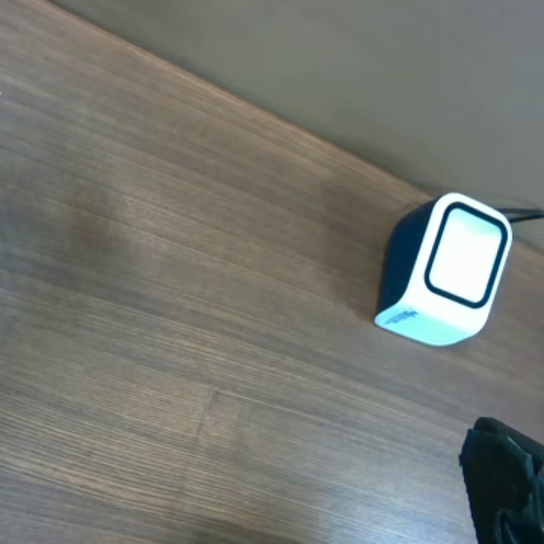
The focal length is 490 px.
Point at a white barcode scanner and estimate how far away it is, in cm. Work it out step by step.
Position in the image: (449, 248)
Edge pixels: (419, 341), (465, 197)
Apparent span = √((465 − 419)² + (341 − 197)²) = 151 px
Actual span ≈ 14.0 cm
Depth = focal length × actual span / apparent span = 490 × 14.0 / 151 = 45.4 cm
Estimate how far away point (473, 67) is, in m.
0.395
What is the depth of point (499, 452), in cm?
8.4
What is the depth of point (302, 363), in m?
0.435
